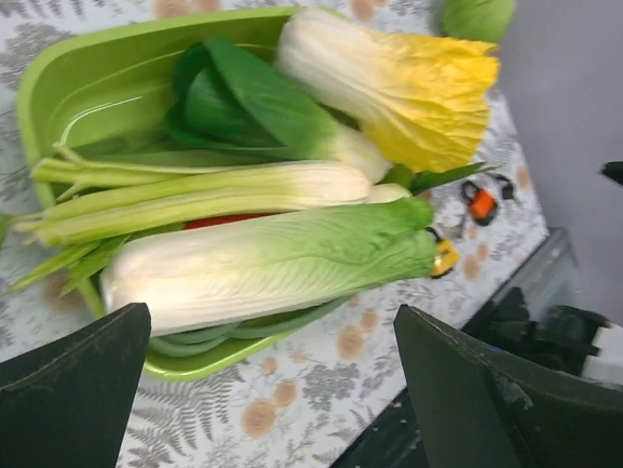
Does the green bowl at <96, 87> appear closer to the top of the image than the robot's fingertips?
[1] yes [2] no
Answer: 1
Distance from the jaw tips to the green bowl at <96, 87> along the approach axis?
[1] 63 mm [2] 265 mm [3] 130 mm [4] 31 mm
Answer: 2
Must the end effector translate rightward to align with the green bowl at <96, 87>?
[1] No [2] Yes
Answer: 1
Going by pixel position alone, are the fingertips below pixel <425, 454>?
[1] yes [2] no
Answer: 2
